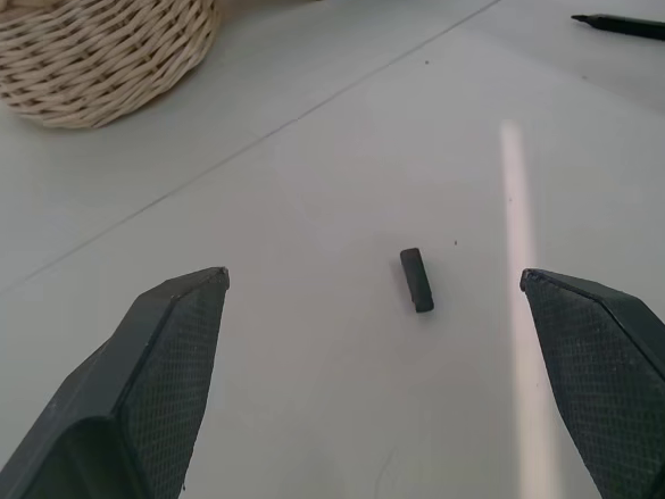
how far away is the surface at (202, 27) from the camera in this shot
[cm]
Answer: Around 38 cm.
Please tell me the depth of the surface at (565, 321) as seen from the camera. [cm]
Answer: Somewhere near 9 cm.
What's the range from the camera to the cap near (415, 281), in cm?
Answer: I'd estimate 22 cm.
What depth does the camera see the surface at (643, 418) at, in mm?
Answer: 64 mm or so.
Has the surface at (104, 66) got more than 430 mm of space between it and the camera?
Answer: No.
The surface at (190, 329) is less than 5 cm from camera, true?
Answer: No.
